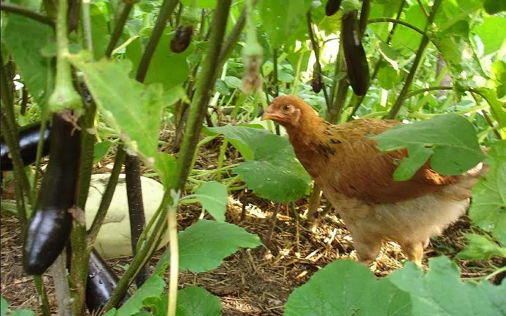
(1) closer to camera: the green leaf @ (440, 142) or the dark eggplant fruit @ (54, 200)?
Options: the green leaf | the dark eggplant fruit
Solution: the dark eggplant fruit
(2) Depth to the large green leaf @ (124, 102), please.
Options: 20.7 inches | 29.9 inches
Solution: 29.9 inches
